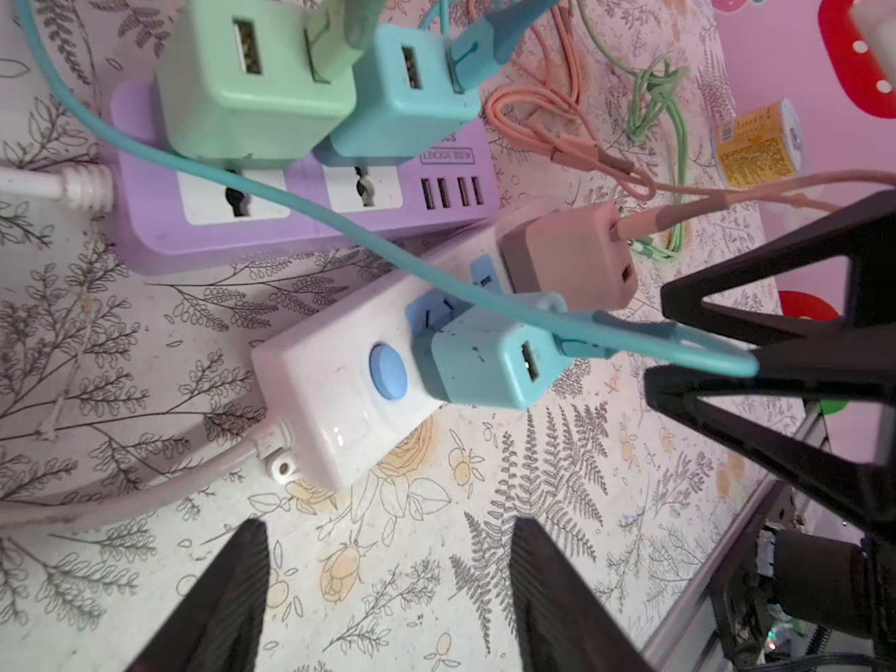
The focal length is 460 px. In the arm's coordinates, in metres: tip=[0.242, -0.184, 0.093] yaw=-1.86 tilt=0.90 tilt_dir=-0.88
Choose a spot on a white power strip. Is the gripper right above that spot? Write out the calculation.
White power strip: at (313, 366)
Where the gripper would land: (243, 486)
Offset right in the image ≈ 0.011 m
Offset up in the image ≈ 0.038 m
Image right, in the arm's axes = (cos(yaw), sin(yaw)) = (cos(-1.86), sin(-1.86)) = (-0.285, -0.958)
Image up, in the arm's axes = (-sin(yaw), cos(yaw)) = (0.958, -0.285)
Move = offset right × image right + offset up × image up = 0.011 × (-0.285, -0.958) + 0.038 × (0.958, -0.285) = (0.033, -0.021) m
Goal = tip + move = (0.242, -0.184) + (0.033, -0.021) = (0.275, -0.205) m
Distance to move = √(0.033² + (-0.021)²) = 0.039 m
Lined up (within 0.02 m)? 0.039 ≥ 0.02, so no
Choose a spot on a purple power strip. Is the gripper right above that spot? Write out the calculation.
Purple power strip: at (161, 242)
Where the gripper would land: (243, 486)
Offset right in the image ≈ -0.039 m
Offset up in the image ≈ 0.068 m
Image right, in the arm's axes = (cos(yaw), sin(yaw)) = (cos(-1.86), sin(-1.86)) = (-0.285, -0.958)
Image up, in the arm's axes = (-sin(yaw), cos(yaw)) = (0.958, -0.285)
Move = offset right × image right + offset up × image up = -0.039 × (-0.285, -0.958) + 0.068 × (0.958, -0.285) = (0.076, 0.018) m
Goal = tip + move = (0.242, -0.184) + (0.076, 0.018) = (0.318, -0.166) m
Distance to move = √(0.076² + 0.018²) = 0.078 m
Lined up (within 0.02 m)? 0.078 ≥ 0.02, so no
